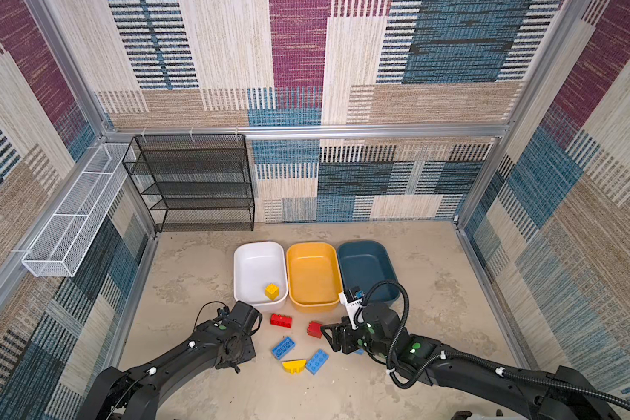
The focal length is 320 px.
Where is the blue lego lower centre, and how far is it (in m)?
(319, 359), 0.887 m
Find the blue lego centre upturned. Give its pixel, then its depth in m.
(284, 346), 0.908 m
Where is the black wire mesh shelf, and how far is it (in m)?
(187, 182), 1.122 m
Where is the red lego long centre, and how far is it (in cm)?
(275, 319), 96.2 cm
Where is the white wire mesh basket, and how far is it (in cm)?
(107, 169), 91.2 cm
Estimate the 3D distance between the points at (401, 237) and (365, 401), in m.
0.61
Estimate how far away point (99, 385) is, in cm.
44.3
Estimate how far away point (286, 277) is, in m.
1.00
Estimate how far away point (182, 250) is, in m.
1.16
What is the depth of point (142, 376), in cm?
46.7
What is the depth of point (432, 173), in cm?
111.3
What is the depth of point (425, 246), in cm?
115.3
